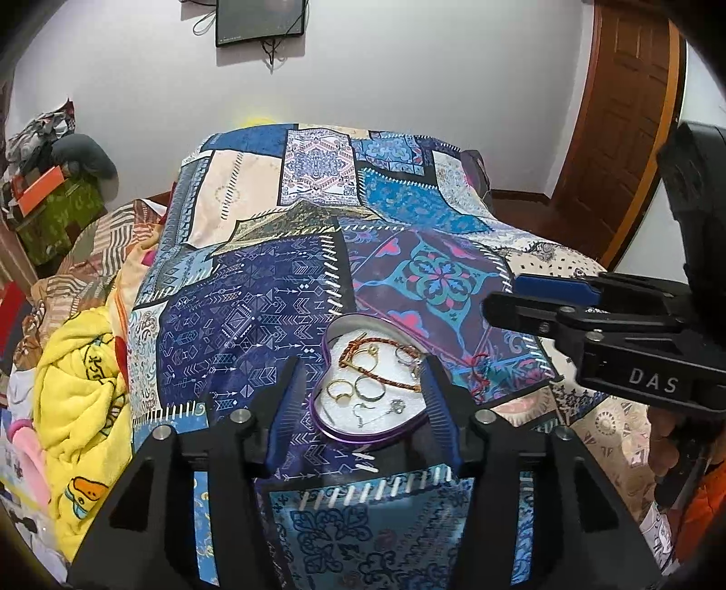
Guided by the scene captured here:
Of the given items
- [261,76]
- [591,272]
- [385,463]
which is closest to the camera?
[385,463]

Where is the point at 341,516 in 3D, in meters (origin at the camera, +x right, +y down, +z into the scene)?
(-0.014, 0.141, 0.133)

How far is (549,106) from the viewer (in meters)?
1.290

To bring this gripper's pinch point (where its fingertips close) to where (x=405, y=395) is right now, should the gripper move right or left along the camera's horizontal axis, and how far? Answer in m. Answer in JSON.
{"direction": "right", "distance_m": 0.029}

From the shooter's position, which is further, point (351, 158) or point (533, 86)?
point (533, 86)

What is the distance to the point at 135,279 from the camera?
35.2 centimetres

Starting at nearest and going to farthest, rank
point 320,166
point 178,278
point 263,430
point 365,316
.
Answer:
point 263,430
point 365,316
point 178,278
point 320,166

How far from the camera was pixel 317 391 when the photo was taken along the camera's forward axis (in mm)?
179

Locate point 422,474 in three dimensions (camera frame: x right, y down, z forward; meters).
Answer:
(0.039, 0.123, 0.158)

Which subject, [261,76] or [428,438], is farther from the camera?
[261,76]

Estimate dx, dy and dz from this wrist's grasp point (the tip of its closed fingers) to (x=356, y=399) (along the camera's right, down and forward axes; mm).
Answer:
(-5, 37, 48)

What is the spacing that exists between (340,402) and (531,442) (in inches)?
5.23

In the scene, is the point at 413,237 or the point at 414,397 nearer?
the point at 414,397

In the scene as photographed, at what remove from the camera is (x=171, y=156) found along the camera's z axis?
1.063 meters

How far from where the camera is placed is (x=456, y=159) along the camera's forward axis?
728mm

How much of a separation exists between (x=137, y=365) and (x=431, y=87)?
5.319 feet

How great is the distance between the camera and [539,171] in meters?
1.704

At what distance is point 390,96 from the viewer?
1.173m

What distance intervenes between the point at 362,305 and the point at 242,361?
0.396ft

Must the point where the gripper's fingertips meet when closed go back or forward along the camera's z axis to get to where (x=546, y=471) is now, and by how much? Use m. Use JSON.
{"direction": "back", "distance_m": 0.076}

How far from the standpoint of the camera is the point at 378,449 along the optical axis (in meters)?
0.171

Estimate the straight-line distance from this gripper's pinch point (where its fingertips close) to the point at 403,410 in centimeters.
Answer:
6.7

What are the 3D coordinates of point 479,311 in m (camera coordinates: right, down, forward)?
(0.119, 0.020, 0.272)

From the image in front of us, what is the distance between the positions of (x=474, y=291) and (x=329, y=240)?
16.7cm

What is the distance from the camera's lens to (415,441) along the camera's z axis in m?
0.178

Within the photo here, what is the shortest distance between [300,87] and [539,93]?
1516 millimetres

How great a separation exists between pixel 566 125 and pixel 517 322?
7.608ft
